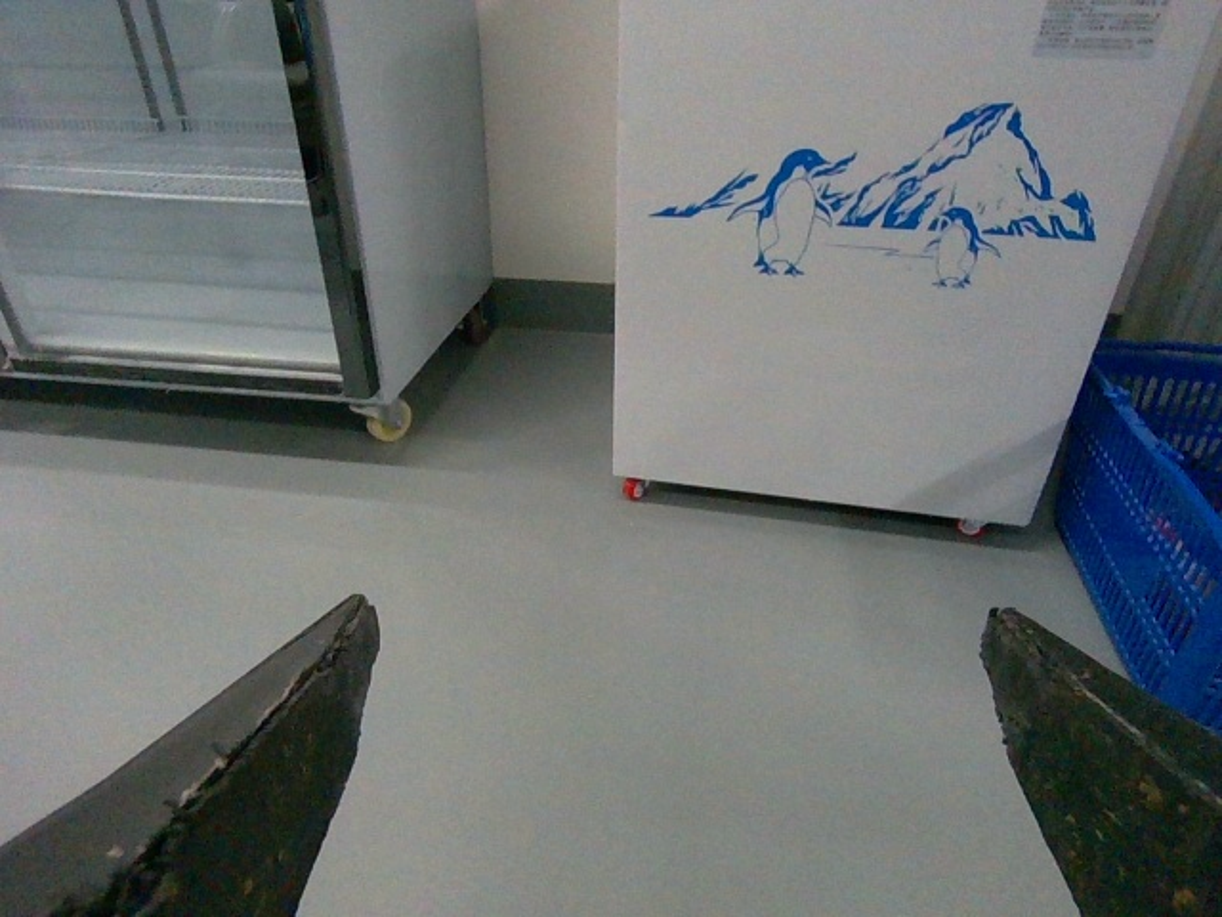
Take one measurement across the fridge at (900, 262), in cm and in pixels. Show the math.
Real size ≈ 47.7 cm
Edge pixels: (618, 258), (1126, 266)
Apparent size = √((1126 - 618)² + (266 - 258)²) = 508 px
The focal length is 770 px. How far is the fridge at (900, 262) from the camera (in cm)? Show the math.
Depth = focal length · real size / apparent size = 770 · 47.7 / 508 = 72.3 cm
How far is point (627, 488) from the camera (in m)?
1.00
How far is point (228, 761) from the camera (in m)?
0.07
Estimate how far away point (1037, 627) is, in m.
0.09
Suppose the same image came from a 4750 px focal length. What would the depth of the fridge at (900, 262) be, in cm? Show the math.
Depth = focal length · real size / apparent size = 4750 · 47.7 / 508 = 446.0 cm
